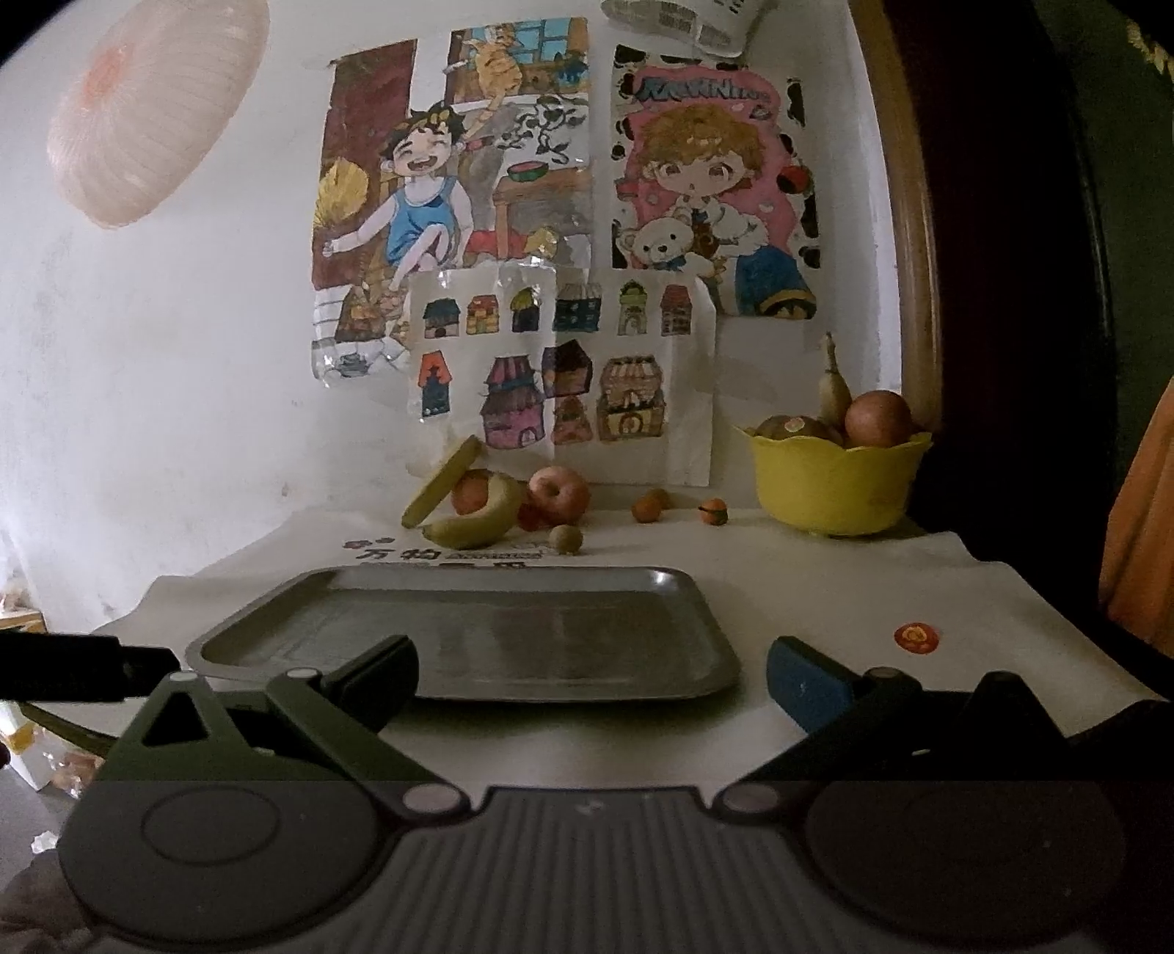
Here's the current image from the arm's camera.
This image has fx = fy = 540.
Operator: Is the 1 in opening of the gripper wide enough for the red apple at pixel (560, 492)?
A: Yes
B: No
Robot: B
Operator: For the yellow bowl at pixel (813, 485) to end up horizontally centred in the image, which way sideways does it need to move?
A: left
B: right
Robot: A
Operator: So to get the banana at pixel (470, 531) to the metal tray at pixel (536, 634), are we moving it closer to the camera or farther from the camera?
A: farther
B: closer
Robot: B
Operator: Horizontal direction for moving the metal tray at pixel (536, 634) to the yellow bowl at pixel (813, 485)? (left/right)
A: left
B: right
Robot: B
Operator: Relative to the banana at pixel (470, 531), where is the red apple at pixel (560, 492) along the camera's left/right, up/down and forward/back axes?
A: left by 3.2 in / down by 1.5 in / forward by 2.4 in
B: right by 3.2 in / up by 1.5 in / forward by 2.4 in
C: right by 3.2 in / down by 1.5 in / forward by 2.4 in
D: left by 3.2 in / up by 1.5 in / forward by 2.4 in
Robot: B
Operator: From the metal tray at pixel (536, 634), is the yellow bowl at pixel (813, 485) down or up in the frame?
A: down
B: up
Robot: B
